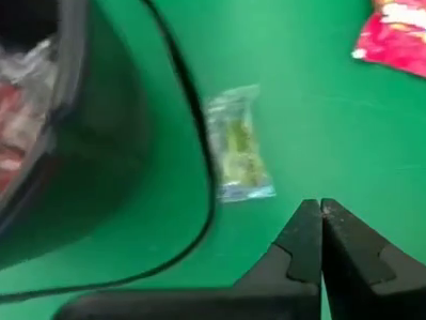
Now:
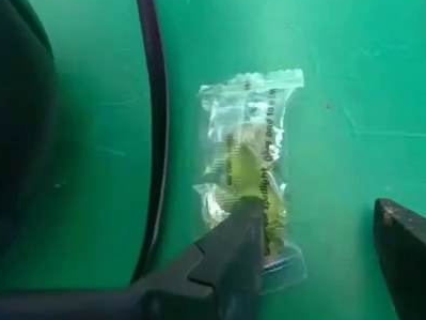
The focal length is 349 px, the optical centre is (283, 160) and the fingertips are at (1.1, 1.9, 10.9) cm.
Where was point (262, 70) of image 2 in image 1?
[236, 86]
